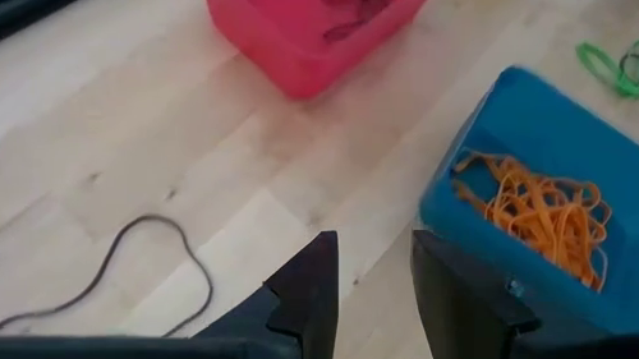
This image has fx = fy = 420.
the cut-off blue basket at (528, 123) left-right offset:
right: 14.2cm
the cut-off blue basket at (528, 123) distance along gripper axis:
22.7cm
